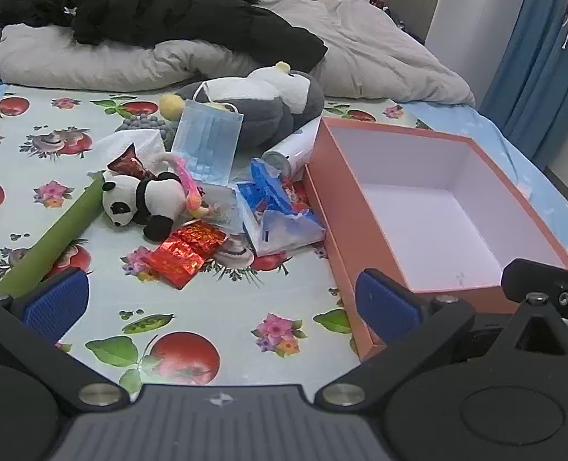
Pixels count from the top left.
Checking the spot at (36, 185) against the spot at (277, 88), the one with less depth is the spot at (36, 185).
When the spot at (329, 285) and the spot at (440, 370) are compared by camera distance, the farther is the spot at (329, 285).
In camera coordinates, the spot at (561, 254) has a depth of 0.496 m.
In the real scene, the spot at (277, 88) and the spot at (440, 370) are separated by 0.706 m, point to point.
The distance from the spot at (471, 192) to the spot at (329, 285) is 0.360 m.
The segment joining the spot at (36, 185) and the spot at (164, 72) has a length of 0.384 m.
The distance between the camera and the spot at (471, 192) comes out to 0.703 m.
